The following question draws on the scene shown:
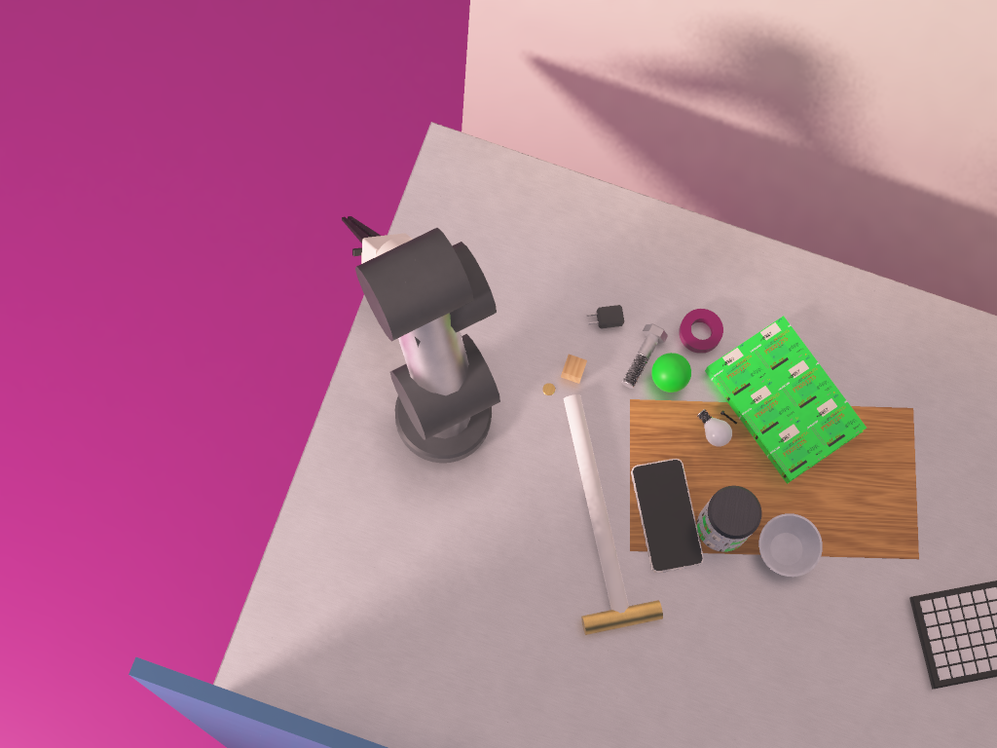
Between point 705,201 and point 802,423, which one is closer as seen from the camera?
point 802,423

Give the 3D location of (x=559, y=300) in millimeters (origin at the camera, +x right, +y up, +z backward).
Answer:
(89, 107, -2764)

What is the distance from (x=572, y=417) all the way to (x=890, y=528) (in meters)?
0.478

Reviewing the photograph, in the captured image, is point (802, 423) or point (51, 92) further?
point (51, 92)

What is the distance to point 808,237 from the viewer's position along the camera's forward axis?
3.287 m

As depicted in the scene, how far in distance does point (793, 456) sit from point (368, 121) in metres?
1.223

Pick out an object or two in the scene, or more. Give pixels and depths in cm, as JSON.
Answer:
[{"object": "phone", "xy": [667, 515], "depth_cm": 267.8}, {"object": "book", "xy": [785, 399], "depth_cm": 271.3}]

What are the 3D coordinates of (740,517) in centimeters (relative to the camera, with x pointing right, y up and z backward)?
(32.8, -19.5, -257.8)

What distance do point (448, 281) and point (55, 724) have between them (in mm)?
1334

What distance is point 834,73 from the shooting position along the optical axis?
2698 mm

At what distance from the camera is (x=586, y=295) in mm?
2767

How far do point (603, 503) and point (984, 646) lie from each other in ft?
1.858

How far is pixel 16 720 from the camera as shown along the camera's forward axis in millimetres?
3228

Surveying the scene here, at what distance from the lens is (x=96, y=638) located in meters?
3.269

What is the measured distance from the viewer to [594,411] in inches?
107.19

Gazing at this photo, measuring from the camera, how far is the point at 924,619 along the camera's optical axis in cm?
265.0

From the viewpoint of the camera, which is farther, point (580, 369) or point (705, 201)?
point (705, 201)

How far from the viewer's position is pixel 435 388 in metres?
2.484
